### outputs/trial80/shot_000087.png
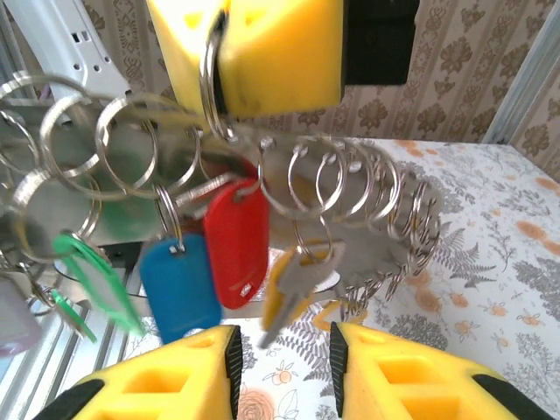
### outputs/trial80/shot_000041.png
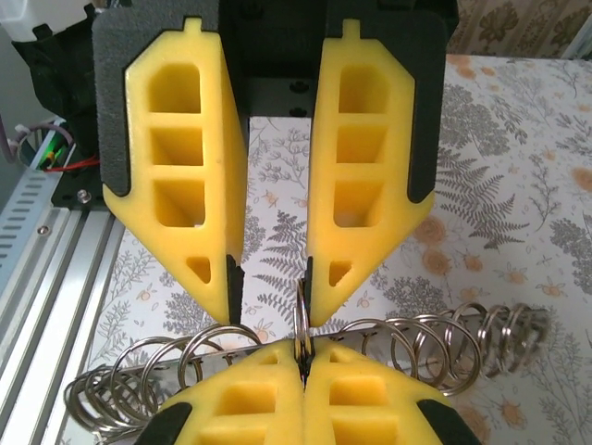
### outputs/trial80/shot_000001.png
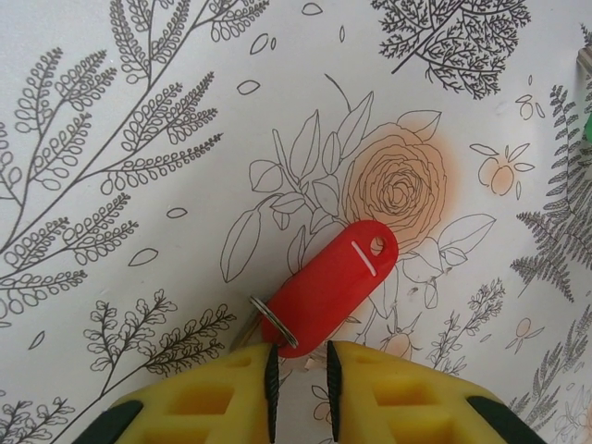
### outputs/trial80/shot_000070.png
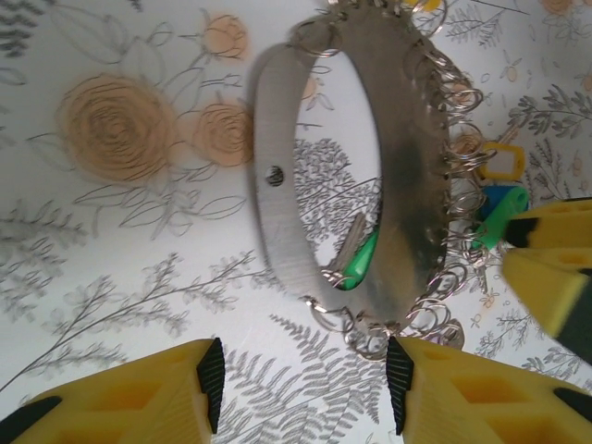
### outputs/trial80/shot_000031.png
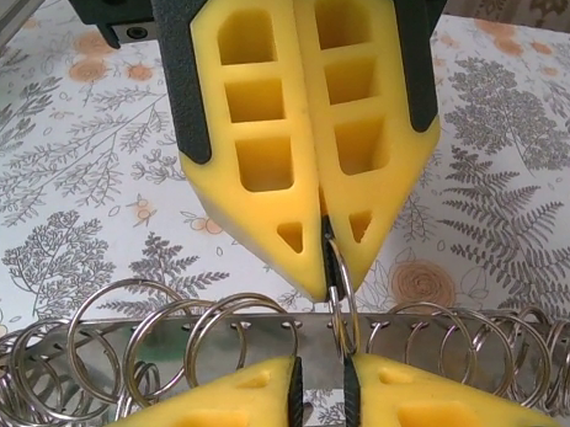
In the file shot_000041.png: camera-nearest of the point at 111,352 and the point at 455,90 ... The point at 111,352.
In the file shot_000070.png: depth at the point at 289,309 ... 6.8 inches.
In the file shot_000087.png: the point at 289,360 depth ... 12.6 inches.
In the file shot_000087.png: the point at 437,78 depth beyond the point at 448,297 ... 12.8 inches.
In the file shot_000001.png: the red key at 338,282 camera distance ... 4.0 inches.
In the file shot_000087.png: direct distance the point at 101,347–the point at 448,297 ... 14.6 inches.
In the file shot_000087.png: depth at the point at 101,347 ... 12.3 inches.
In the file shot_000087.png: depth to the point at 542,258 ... 18.4 inches.
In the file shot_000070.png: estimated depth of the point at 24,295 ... 4.9 inches.
